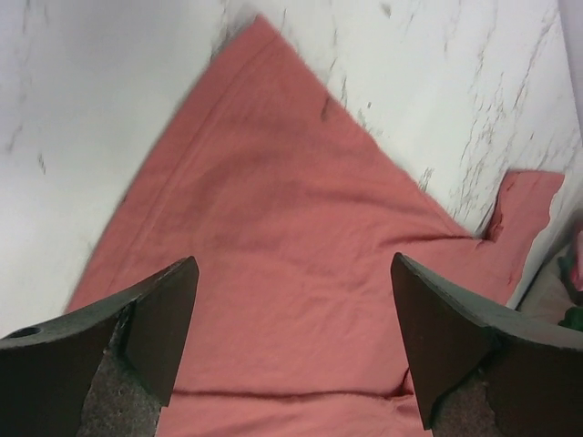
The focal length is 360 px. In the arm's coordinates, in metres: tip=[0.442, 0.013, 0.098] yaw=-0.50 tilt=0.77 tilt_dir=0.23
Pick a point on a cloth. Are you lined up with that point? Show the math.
Cloth: pixel (261, 182)
Spot straight below the gripper: (211, 207)
Gap right in the image ~ 0.035 m
Gap up in the image ~ 0.010 m
Image right, in the arm's axes = (cos(yaw), sin(yaw)) = (cos(-0.50), sin(-0.50)) = (0.878, -0.479)
Image up, in the arm's axes = (-sin(yaw), cos(yaw)) = (0.479, 0.878)
Move = gap right * image right + gap up * image up = 0.035 * (0.878, -0.479) + 0.010 * (0.479, 0.878) = (0.036, -0.008) m
New position = tip + move = (0.442, 0.013) + (0.036, -0.008) = (0.478, 0.005) m
Length of the move = sqrt(0.036**2 + (-0.008)**2) = 0.037 m
Lined up (within 0.02 m)? 0.037 >= 0.02, so no
